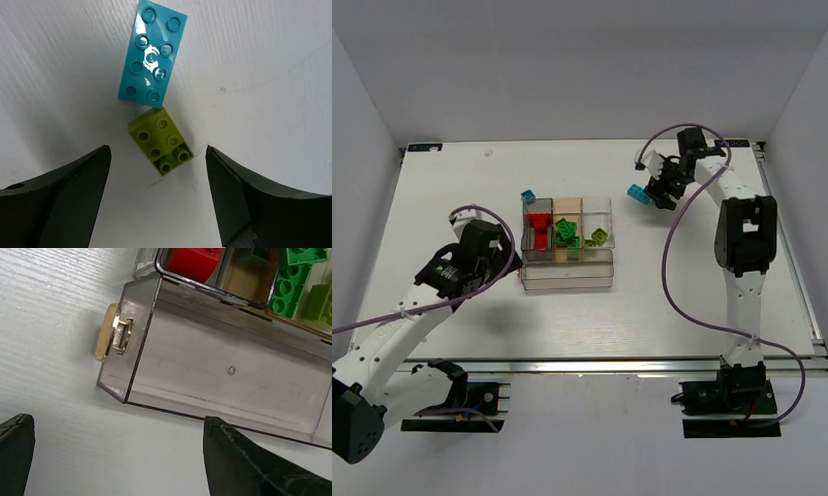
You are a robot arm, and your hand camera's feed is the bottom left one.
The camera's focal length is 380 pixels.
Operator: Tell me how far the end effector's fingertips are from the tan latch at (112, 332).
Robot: approximately 10.0 centimetres
